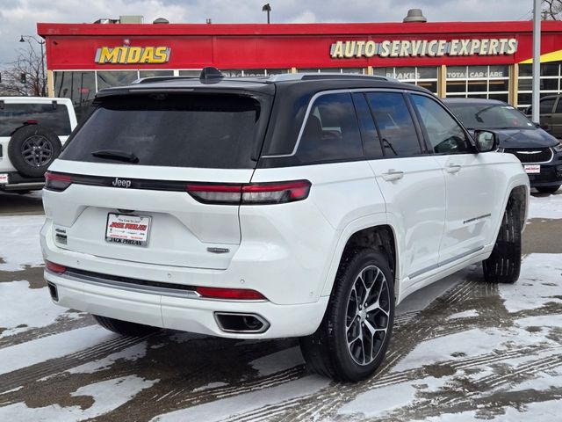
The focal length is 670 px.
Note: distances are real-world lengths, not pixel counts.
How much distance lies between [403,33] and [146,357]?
27206 mm

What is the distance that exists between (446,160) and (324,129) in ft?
4.74

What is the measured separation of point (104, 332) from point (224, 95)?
223 cm

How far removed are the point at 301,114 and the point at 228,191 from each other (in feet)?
2.17

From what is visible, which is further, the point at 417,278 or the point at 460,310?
the point at 460,310

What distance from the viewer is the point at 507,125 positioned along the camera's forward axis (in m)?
12.6

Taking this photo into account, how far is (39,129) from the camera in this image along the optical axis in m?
10.6

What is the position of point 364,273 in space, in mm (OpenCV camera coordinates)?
(485, 363, 3871)

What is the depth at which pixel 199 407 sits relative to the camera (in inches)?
141

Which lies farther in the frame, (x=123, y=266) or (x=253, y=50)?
(x=253, y=50)

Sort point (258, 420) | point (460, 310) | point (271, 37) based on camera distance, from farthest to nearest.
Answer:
point (271, 37) > point (460, 310) > point (258, 420)

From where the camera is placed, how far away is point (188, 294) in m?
3.39

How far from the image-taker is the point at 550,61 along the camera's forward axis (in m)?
30.2

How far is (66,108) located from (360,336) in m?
9.24

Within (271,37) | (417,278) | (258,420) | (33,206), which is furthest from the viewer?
(271,37)

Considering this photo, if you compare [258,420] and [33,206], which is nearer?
[258,420]

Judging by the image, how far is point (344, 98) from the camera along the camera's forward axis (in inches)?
161

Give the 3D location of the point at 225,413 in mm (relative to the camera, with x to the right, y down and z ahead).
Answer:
(-291, 1055, 3490)

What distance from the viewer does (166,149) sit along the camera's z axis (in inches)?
140

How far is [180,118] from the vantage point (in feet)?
11.9

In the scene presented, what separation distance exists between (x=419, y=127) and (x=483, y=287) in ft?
6.79

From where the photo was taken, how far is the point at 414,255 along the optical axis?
4414 millimetres

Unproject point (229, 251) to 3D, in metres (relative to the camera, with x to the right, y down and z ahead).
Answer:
(-0.25, 0.20, 3.31)
